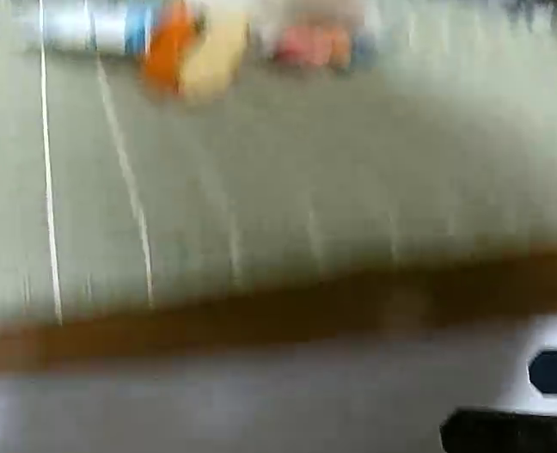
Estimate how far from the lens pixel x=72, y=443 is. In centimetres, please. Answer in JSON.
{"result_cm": 31}
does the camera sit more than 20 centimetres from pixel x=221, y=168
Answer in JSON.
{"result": true}
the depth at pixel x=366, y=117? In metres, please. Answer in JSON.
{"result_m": 0.32}
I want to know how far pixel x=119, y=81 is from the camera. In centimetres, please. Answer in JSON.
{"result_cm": 33}
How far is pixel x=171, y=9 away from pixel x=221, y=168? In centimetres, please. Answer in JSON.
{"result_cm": 11}
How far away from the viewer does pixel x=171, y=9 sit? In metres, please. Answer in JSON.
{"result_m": 0.32}
